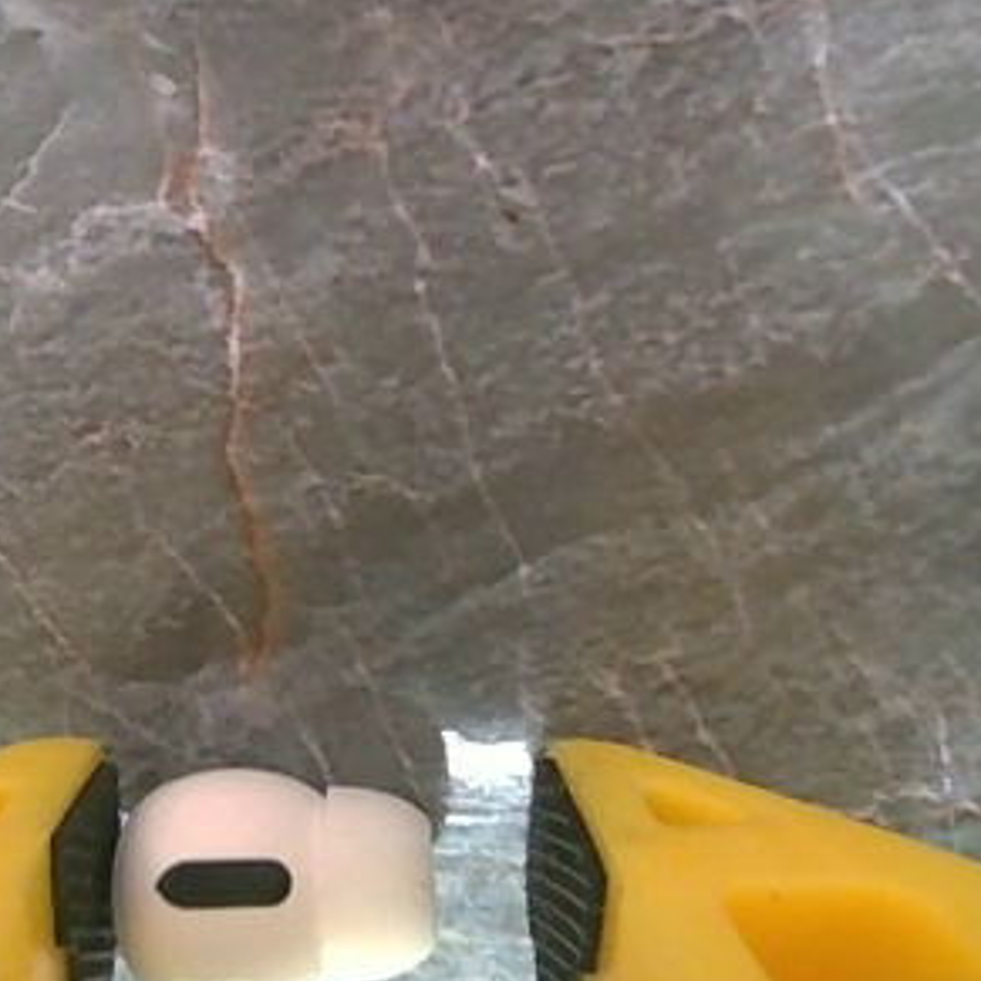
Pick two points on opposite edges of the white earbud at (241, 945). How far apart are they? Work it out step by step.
Physical size ~ 2.1 cm
Edges: (119, 945), (433, 945)
Size in the image = 433 - 119 = 314 px
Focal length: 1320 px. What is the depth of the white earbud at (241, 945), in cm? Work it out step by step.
Distance from the camera = focal length * physical size / size in the image = 1320 * 2.1 / 314 = 8.8 cm
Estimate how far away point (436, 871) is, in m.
0.10
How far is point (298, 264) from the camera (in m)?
0.08
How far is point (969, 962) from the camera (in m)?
0.06
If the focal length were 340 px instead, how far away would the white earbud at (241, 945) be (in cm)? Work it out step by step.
Distance from the camera = focal length * physical size / size in the image = 340 * 2.1 / 314 = 2.3 cm
